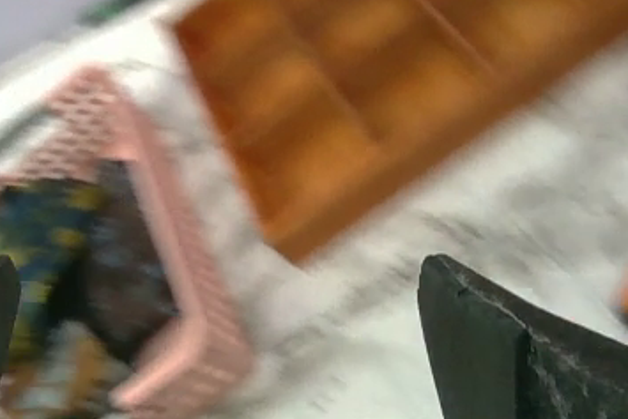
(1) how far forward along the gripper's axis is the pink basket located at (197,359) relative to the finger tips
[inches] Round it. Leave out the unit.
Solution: 4
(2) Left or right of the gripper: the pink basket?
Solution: left
